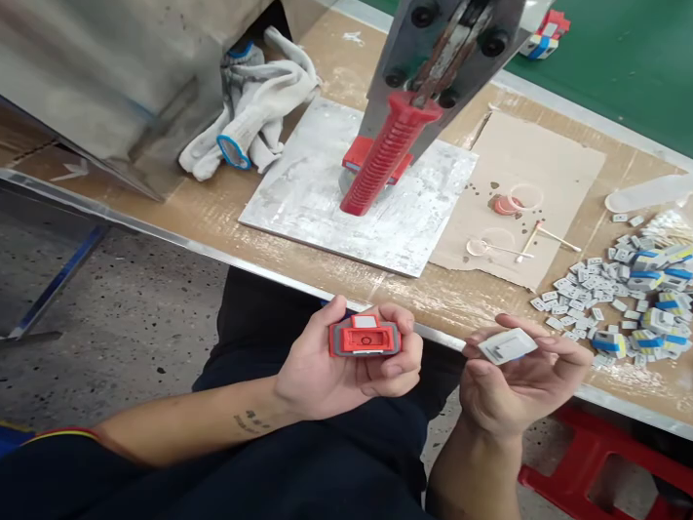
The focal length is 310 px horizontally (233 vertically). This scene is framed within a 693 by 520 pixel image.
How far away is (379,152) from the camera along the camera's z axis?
157mm

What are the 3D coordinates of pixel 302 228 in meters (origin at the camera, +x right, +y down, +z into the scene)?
(-0.045, -0.041, 0.310)

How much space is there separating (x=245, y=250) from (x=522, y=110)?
397 millimetres

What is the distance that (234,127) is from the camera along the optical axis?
25.9cm

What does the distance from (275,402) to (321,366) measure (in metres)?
0.057

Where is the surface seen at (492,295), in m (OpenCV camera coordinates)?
(0.164, 0.054, 0.344)

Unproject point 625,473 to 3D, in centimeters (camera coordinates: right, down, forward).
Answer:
(111.3, 113.5, 117.5)

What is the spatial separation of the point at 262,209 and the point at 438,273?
0.207 m

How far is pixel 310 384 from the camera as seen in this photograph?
19.7cm

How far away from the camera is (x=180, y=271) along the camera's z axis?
1.006m

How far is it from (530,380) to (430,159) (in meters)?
0.293

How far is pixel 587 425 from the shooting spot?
1025 millimetres

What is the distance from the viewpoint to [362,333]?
195 mm

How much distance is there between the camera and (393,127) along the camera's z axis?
0.144 meters

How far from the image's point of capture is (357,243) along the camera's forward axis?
12.38 inches

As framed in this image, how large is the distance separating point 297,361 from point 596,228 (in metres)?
0.406

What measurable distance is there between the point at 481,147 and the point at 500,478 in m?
0.442

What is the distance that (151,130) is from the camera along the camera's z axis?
0.235 metres
